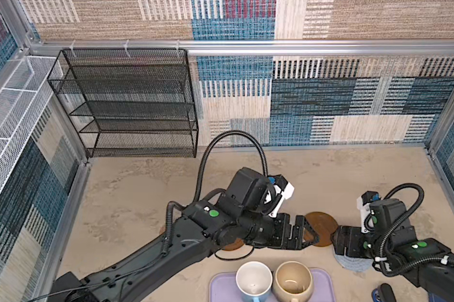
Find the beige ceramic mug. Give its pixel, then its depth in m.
(292, 283), 0.914 m
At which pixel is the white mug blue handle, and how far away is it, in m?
(253, 280), 0.911 m
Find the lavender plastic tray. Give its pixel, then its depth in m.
(225, 294), 0.903 m
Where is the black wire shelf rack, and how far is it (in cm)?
(138, 104), 113.2 cm
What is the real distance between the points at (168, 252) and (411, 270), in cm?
40.8
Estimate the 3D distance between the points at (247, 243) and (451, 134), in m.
0.85
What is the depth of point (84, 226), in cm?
104.7
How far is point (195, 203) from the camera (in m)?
0.60
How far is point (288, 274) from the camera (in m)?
0.92
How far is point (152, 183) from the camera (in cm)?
115.1
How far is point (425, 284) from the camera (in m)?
0.60
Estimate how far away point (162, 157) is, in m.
1.22
